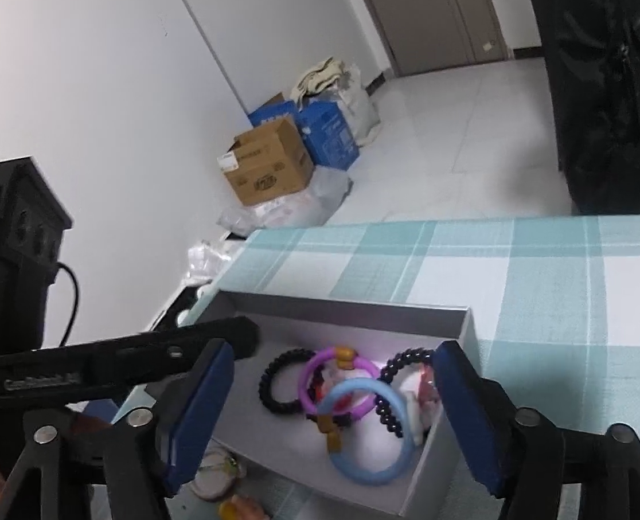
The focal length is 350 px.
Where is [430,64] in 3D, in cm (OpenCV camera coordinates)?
(76.0, -135.7, 210.1)

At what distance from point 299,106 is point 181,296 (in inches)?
33.66

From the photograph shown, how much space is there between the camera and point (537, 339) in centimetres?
18.0

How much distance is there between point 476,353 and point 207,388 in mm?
133

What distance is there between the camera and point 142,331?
104.2 centimetres

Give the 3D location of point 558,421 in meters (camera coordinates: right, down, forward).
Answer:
(0.122, 0.085, 0.139)

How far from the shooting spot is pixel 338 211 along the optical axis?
1232 mm

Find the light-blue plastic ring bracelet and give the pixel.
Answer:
(367,433)

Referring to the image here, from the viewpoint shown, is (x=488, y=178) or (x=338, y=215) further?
(x=338, y=215)

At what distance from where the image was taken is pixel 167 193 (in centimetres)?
109.9

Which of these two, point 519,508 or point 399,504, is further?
point 399,504

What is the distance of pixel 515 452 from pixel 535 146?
50.14 inches

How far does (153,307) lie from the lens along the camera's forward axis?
107.8 centimetres

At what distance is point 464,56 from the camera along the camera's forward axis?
1934mm

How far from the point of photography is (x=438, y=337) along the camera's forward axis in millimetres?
175

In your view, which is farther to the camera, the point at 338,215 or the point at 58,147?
the point at 338,215

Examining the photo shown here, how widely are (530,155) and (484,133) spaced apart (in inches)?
11.04

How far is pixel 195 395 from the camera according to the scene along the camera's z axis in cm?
8.1
